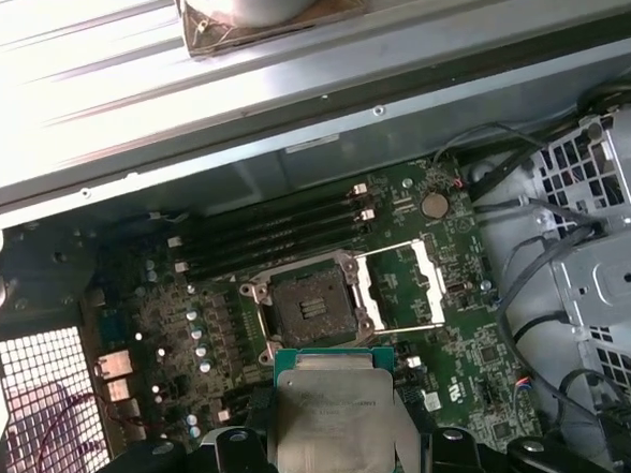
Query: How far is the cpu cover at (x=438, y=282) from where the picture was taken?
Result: 13.1 inches
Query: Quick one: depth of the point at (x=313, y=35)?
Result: 14.8 inches
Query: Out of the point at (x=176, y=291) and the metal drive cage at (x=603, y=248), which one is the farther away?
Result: the point at (x=176, y=291)
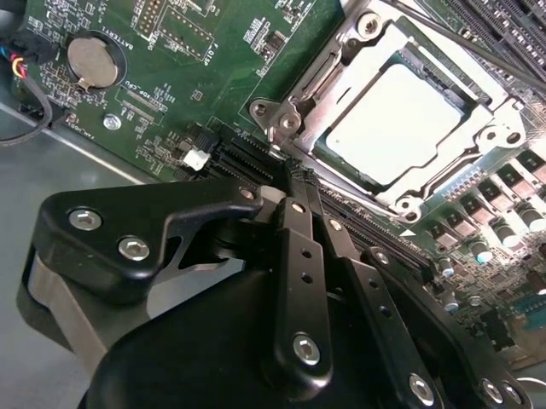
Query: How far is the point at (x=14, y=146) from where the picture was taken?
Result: 5.5 inches
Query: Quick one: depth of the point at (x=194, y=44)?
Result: 5.2 inches
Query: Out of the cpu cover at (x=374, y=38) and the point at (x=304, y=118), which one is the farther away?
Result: the point at (x=304, y=118)
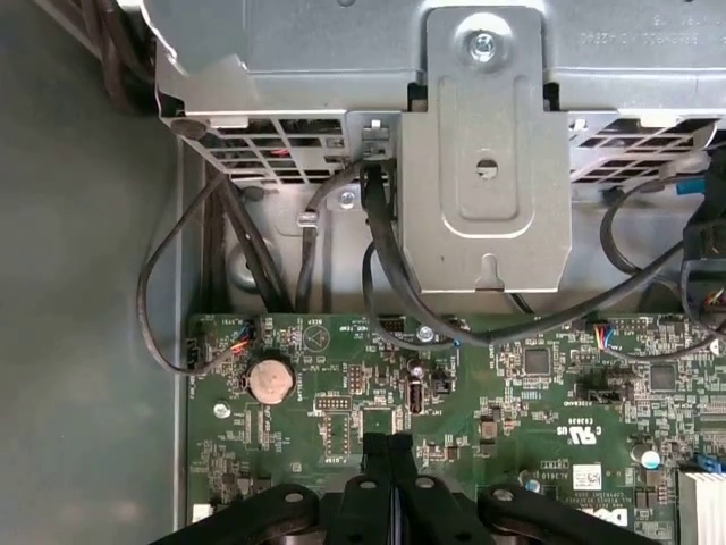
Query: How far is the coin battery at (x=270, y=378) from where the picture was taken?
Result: 8.0 inches
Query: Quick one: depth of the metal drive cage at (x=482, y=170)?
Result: 5.1 inches
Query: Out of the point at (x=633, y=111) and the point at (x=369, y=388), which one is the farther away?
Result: the point at (x=369, y=388)
